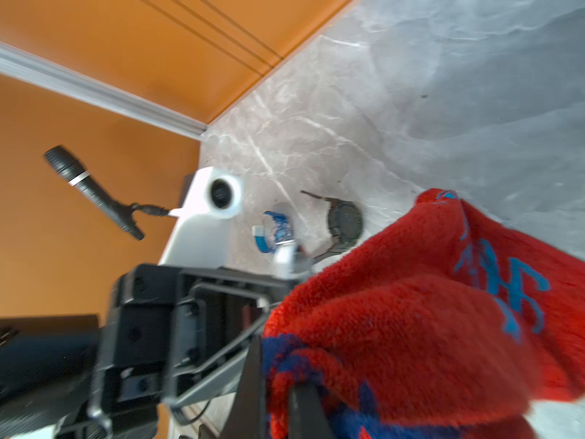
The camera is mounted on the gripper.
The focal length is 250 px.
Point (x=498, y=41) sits 24 cm from the camera.
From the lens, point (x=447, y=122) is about 26 cm away.
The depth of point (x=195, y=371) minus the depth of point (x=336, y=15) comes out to -29 cm.
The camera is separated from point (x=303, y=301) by 9 cm.
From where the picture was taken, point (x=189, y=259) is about 17 cm away.
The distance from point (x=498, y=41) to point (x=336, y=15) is 27 cm.
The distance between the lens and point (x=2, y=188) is 53 cm.
